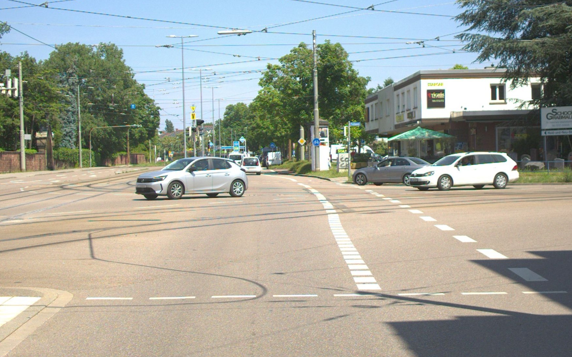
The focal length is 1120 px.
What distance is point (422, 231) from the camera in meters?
21.5

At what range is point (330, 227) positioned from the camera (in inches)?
898

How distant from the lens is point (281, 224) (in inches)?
937

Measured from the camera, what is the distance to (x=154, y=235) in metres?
21.0

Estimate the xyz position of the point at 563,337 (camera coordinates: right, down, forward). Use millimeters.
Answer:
(2311, 1323, 9329)

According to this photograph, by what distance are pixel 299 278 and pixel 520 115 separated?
199 ft

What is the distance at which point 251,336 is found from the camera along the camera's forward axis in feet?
31.5

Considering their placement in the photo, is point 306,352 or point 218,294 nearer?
point 306,352

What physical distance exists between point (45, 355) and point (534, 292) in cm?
574

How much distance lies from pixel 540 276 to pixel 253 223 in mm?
11471

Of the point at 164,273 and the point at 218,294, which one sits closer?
the point at 218,294

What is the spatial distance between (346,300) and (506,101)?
6704 cm

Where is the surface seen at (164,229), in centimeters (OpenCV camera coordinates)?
(-248, 103, 2275)

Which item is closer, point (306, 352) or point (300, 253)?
point (306, 352)

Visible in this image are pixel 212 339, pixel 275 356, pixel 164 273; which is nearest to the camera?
pixel 275 356

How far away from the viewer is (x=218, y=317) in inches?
416

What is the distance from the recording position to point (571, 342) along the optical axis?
30.3ft

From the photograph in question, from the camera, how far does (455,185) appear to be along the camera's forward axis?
141ft

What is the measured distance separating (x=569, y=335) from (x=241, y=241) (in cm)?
1048

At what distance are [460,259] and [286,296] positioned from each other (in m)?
4.61

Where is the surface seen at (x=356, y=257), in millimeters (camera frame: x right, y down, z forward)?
(1017, 1145, 16167)

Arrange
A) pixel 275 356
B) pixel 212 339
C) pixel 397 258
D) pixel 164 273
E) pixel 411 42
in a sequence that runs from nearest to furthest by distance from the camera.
pixel 275 356, pixel 212 339, pixel 164 273, pixel 397 258, pixel 411 42

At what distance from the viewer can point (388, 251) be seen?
1721 centimetres
